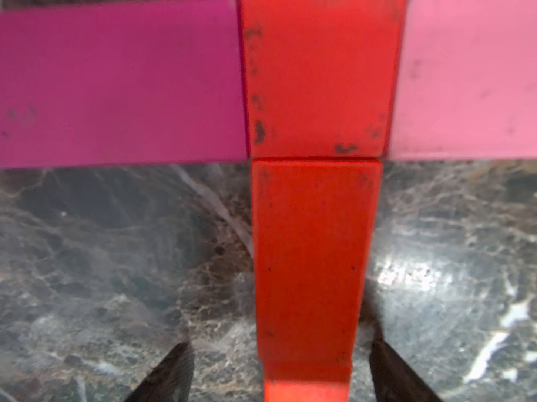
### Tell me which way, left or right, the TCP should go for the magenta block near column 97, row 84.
Left.

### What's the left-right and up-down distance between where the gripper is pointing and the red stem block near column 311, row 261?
Right by 0.8 cm, up by 4.9 cm.

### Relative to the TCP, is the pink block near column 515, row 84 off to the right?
Yes.

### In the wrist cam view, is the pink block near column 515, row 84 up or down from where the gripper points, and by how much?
Up by 8.7 cm.

